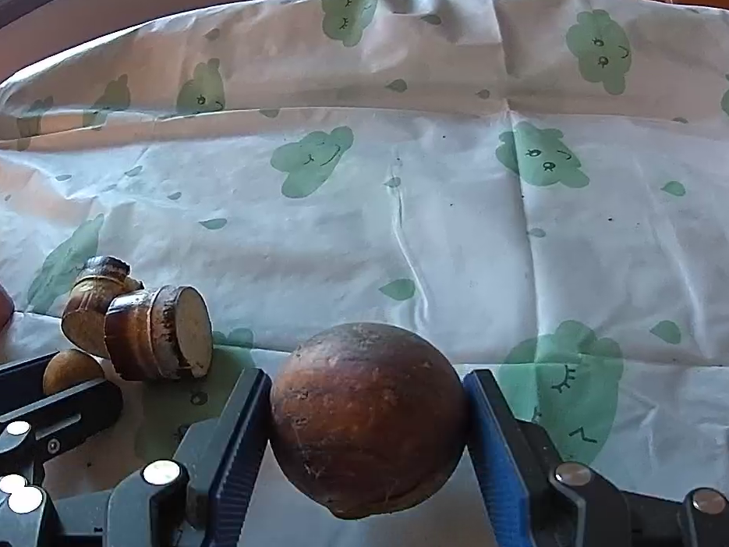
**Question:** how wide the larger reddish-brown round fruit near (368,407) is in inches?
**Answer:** Best guess: 1.7 inches.

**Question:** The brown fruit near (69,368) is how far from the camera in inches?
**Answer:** About 5.8 inches from the camera.

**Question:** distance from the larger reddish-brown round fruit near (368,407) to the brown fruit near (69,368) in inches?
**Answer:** I get 4.7 inches.

